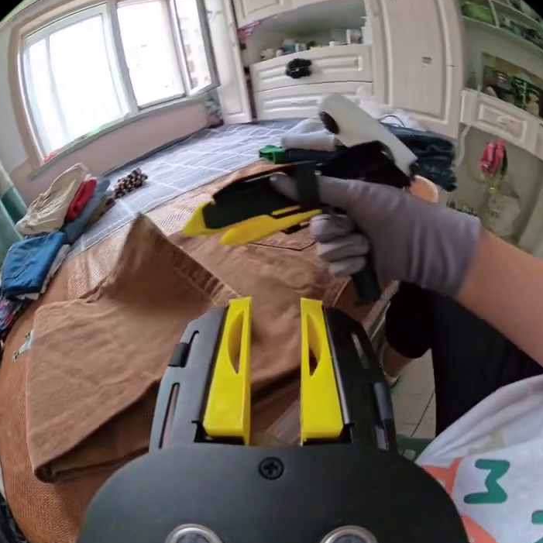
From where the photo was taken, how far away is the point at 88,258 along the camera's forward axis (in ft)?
2.296

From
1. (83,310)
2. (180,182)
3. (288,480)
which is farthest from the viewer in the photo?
(180,182)

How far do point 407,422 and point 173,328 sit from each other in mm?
1113

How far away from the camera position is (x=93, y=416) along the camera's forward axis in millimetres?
240

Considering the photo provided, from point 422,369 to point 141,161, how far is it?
347.6 cm

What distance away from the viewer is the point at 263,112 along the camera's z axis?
2386 mm

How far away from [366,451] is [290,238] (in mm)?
506

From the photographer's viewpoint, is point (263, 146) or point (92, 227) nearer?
point (92, 227)

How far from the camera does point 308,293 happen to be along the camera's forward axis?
15.90 inches

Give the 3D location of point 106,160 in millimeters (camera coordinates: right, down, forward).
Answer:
(-2082, -1481, 2143)

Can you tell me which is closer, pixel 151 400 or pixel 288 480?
pixel 288 480

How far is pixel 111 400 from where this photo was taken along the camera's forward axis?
0.263m

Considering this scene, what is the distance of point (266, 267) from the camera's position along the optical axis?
0.465m

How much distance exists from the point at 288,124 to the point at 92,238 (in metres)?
2.241

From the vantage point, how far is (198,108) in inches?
108.29

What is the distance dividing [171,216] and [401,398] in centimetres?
136.1

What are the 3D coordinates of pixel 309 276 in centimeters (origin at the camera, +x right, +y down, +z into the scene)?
(7.7, 0.9, 43.9)

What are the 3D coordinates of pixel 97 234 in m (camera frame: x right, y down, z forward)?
(-0.846, -0.207, 0.866)

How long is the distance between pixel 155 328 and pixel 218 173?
107.7 centimetres

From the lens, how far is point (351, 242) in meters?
0.224

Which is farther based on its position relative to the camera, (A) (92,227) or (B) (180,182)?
(B) (180,182)

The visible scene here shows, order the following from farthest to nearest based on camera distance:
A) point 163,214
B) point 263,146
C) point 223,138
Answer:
1. point 223,138
2. point 263,146
3. point 163,214

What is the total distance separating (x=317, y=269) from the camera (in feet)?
1.480
